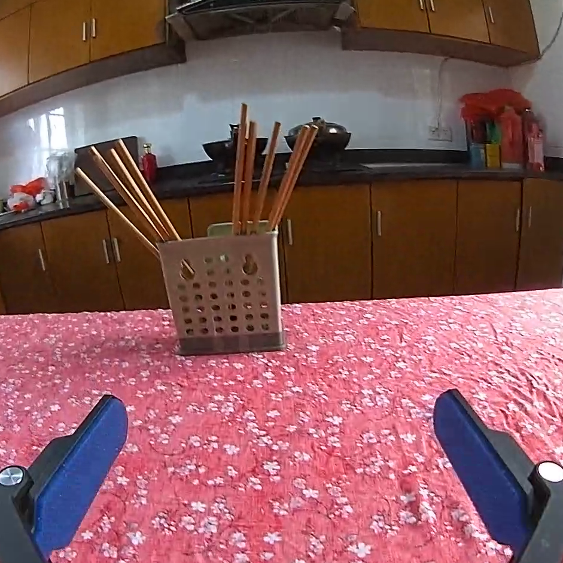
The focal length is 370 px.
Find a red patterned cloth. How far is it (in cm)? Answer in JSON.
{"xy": [283, 518], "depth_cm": 21.5}
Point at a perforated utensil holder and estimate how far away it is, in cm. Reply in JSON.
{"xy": [223, 291], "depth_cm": 40.7}
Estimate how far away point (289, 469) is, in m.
0.26
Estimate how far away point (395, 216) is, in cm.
151.1
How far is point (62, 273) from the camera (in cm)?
154.7
